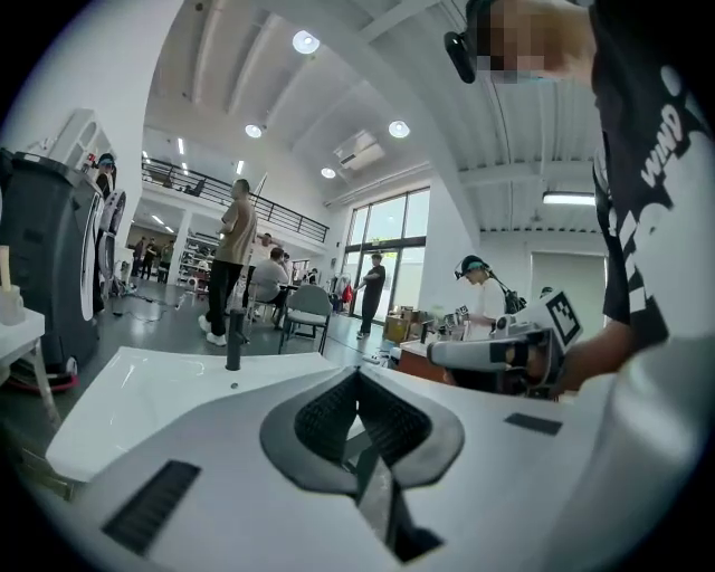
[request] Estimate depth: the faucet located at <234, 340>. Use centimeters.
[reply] 39.7
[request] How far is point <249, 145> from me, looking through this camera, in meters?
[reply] 4.196
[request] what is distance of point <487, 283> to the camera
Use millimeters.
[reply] 1056
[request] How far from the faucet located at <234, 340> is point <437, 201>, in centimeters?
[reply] 483.0
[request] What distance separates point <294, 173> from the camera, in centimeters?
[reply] 555.2
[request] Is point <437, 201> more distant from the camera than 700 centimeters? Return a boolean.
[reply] false
